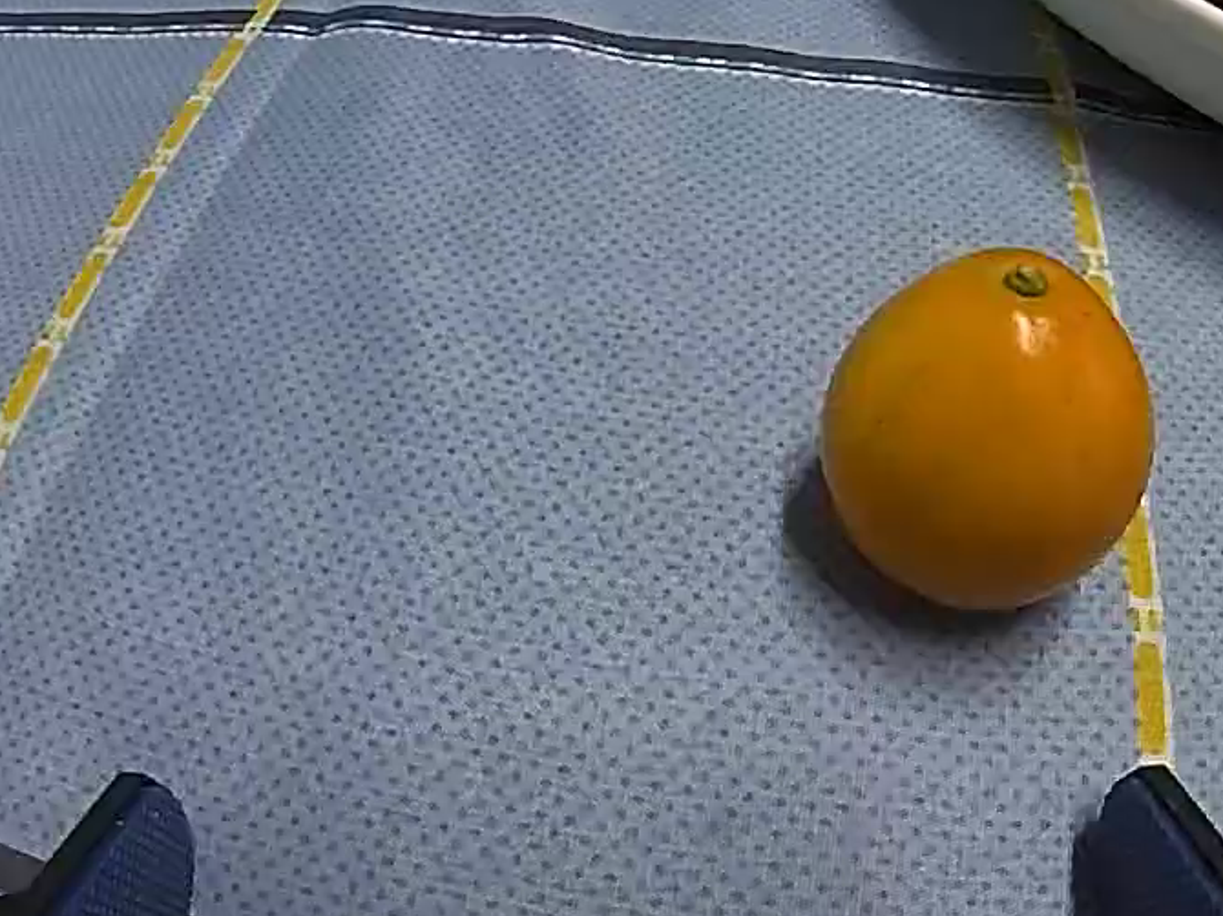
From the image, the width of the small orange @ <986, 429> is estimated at 4 cm.
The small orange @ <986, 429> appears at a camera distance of 11 cm.
